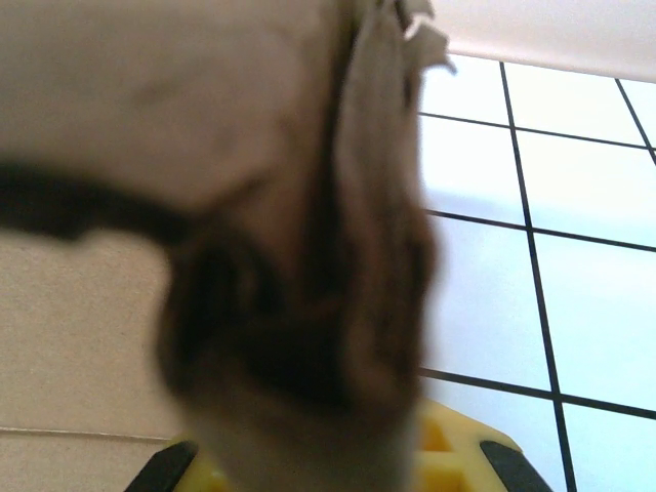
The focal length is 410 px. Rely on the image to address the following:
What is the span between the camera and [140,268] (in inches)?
8.22

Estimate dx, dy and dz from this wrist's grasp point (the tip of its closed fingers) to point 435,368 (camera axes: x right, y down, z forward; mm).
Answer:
(47, 20, 92)

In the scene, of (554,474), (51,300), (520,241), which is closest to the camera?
(554,474)

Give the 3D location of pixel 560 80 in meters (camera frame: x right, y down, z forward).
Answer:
(0.198, -0.145, 0.342)

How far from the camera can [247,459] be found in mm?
61

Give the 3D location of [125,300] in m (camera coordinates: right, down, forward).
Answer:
(-0.099, 0.025, 0.198)

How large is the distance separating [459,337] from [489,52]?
0.968ft

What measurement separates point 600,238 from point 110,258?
0.910 ft

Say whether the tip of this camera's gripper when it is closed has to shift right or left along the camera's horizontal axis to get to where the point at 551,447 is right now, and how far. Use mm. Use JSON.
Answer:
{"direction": "right", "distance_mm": 91}

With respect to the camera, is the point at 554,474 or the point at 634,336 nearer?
the point at 554,474

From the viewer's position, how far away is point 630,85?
34.4 centimetres

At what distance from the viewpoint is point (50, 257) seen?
0.689 feet

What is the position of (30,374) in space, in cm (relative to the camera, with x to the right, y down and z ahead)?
(-12.9, 5.4, 17.4)

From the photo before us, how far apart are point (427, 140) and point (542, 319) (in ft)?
0.47

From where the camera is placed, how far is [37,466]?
15.3 centimetres

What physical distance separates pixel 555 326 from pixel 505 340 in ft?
0.09

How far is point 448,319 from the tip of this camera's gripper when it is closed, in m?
0.12

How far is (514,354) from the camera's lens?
19.1 cm

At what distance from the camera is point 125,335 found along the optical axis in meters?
0.19

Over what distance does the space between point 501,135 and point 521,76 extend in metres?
0.09

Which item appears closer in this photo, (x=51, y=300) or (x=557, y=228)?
(x=51, y=300)

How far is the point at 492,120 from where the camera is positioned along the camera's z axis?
0.30 m

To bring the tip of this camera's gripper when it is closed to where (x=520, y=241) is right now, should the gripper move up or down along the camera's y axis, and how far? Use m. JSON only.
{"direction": "up", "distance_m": 0.040}

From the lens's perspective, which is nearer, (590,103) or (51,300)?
(51,300)

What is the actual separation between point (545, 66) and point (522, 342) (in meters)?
0.28

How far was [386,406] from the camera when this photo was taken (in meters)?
0.08

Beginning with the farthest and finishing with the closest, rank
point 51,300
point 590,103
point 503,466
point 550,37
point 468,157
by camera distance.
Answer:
1. point 550,37
2. point 590,103
3. point 468,157
4. point 51,300
5. point 503,466
